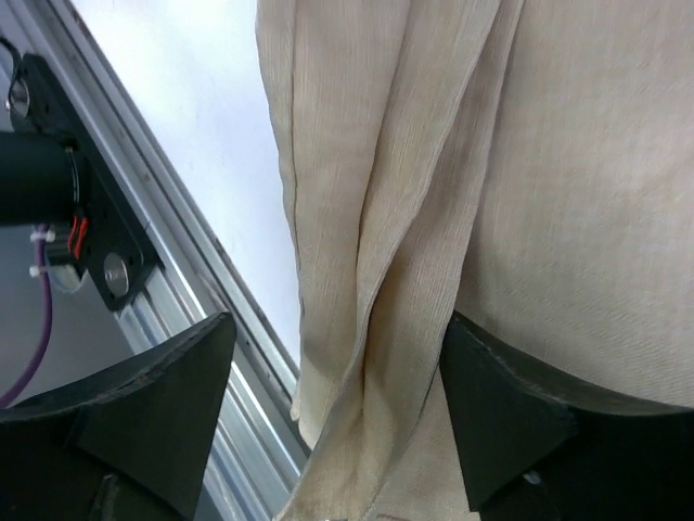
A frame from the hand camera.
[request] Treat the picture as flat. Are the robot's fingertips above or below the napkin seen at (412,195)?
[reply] below
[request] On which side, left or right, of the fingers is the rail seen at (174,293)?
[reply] left
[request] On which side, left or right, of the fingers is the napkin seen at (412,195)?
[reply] right
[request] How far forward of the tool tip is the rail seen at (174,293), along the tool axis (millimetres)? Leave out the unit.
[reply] 74
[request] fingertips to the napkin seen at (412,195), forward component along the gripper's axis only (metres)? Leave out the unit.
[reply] 0.019
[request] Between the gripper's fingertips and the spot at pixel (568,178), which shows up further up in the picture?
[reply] the spot at pixel (568,178)
